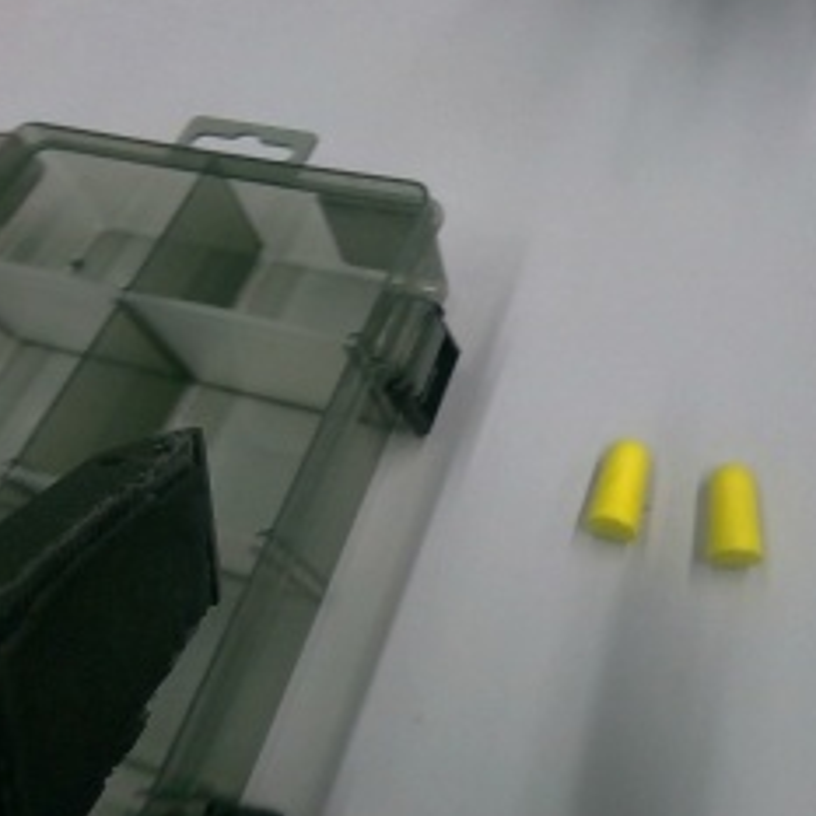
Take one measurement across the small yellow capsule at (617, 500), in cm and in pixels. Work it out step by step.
Physical size ≈ 2.5 cm
Edge pixels: (609, 536), (633, 441)
Size in the image = √((633 - 609)² + (536 - 441)²) = 98 px
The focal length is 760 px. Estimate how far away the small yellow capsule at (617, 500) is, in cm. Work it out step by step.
Depth = focal length × physical size / size in the image = 760 × 2.5 / 98 = 19.4 cm
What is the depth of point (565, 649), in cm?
18.0
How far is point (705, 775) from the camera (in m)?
0.165
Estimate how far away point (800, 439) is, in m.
0.201
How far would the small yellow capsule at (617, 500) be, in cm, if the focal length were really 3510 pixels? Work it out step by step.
Depth = focal length × physical size / size in the image = 3510 × 2.5 / 98 = 89.5 cm
